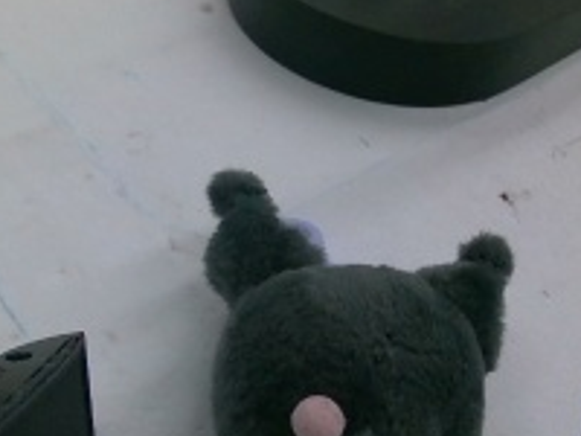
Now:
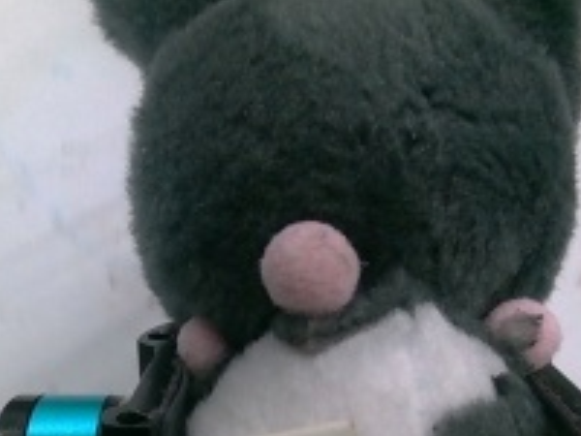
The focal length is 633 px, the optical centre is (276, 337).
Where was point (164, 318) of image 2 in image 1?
hidden
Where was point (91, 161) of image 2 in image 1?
[156, 145]
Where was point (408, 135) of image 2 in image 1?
moved
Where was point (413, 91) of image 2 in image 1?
moved
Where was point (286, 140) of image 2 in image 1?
moved
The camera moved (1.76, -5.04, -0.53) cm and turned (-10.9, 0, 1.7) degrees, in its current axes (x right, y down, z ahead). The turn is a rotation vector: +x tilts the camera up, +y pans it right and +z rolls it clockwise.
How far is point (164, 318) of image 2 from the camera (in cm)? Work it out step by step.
Match in image 1: hidden, so can't triangulate
Depth by eye ≈ 20.1 cm
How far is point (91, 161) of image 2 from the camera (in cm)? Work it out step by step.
Match in image 1: (156, 145)
Lens distortion: small
Without the rotation = (156, 145) rotated by (10.9, 0, -1.7) degrees = (138, 8)
Shift in y = 8 - 161 = -153 px
Pixels from centre = 8 - 337 = -329 px
Depth = (focal length * move down - pixels from centre * move ahead) / shift = (633 * (-5.04) - (-329) * (-0.53)) / (-153) = (-3190.32 - 174.37) / (-153) = -3364.69 / (-153) = 22.0 cm
